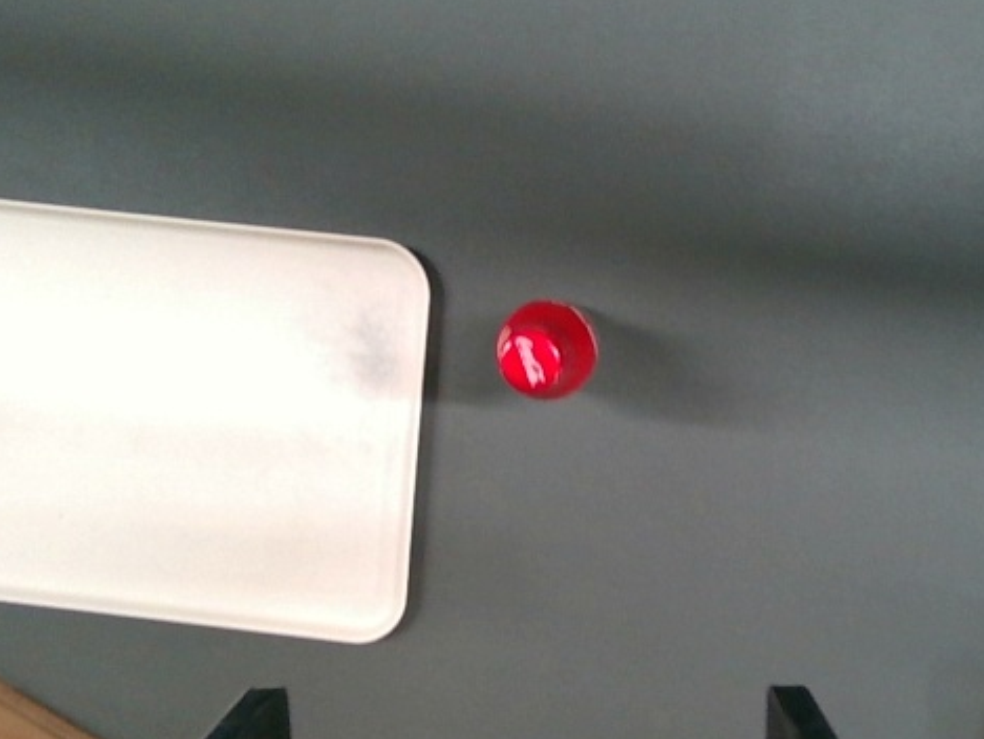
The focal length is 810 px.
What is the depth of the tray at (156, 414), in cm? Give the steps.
Real span ~ 26.9 cm
Edge pixels: (125, 614), (166, 219)
Span in pixels = sqrt((166 - 125)**2 + (614 - 219)**2) = 397 px
Depth = focal length * real span / span in pixels = 810 * 26.9 / 397 = 54.9 cm
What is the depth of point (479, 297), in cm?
51.8
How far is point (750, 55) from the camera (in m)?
0.49
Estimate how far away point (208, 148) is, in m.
0.51
